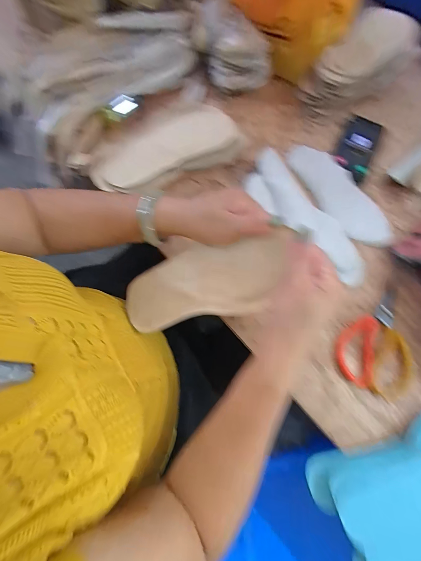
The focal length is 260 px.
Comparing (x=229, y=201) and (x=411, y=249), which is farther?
(x=411, y=249)

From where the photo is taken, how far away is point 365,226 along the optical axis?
0.45 m

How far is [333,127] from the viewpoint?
526 mm

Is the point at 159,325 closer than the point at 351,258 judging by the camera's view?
Yes

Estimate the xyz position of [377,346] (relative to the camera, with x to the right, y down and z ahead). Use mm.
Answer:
(247, 97, 378)

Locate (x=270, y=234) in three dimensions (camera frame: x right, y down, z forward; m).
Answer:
(0.063, -0.048, 0.267)

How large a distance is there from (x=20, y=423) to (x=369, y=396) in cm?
40.6

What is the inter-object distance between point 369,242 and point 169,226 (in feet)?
1.14

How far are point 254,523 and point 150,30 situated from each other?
3.284ft

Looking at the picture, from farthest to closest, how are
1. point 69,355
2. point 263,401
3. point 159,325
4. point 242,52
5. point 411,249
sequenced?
point 242,52, point 411,249, point 159,325, point 263,401, point 69,355

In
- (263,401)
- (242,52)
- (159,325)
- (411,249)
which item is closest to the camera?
(263,401)

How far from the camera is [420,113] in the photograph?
1.771ft

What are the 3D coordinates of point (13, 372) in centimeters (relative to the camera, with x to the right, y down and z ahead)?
(-14.9, 7.0, 19.3)

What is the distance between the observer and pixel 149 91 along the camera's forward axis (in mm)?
502

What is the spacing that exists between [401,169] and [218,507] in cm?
61.7

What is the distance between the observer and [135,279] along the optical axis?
0.35 metres

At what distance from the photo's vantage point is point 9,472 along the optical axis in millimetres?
150

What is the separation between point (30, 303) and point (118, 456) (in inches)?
5.93

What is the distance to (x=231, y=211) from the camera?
274 mm

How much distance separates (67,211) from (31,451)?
0.27m

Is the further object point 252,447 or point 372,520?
point 372,520

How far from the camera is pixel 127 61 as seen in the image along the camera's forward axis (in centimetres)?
48.4

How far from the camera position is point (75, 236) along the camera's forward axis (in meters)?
0.35
